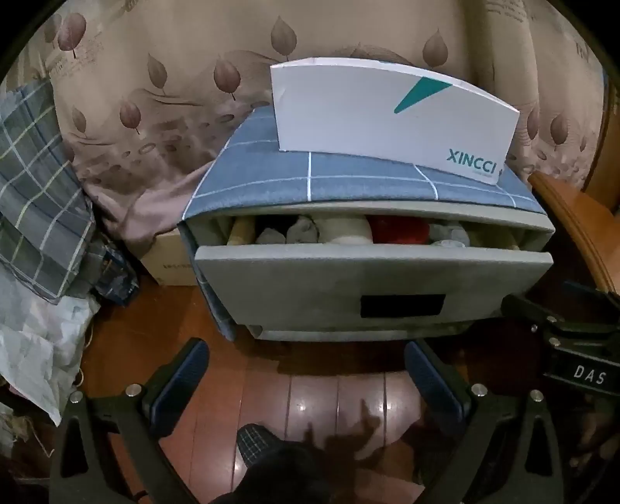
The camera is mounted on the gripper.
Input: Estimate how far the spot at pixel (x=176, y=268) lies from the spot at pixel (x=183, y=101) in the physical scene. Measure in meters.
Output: ~0.463 metres.
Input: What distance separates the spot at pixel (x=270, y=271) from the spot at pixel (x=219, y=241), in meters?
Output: ~0.099 metres.
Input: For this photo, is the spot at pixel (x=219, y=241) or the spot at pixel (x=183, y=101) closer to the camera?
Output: The spot at pixel (x=219, y=241).
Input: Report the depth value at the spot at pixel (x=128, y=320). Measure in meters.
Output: ~0.639 metres.
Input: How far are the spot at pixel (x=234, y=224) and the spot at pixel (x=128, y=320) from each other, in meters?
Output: ~0.667 metres.
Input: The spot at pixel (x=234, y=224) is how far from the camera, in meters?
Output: ~0.297 metres.
